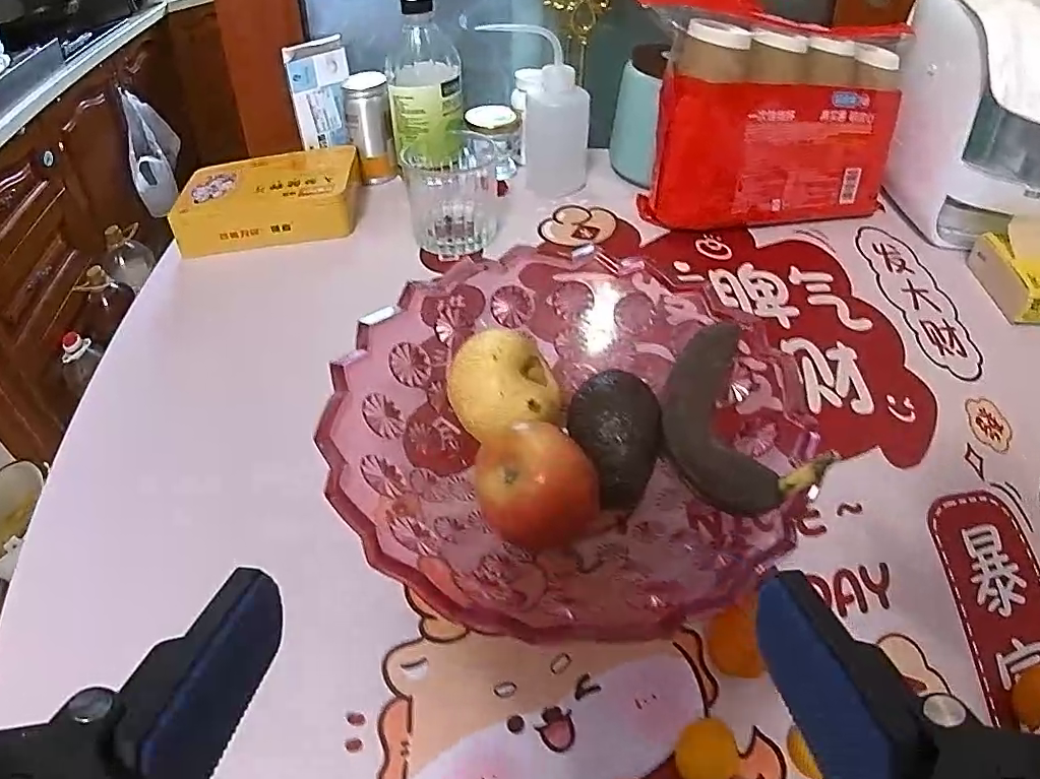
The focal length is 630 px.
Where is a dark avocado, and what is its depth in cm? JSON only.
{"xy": [616, 434], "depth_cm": 34.4}
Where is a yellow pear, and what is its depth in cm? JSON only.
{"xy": [500, 384], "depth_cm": 35.0}
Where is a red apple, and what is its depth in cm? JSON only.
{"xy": [536, 480], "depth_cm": 31.0}
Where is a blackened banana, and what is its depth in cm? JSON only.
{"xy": [707, 429], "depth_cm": 33.3}
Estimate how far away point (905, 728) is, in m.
0.064
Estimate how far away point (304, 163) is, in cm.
56.1
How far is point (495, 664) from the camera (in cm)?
30.9
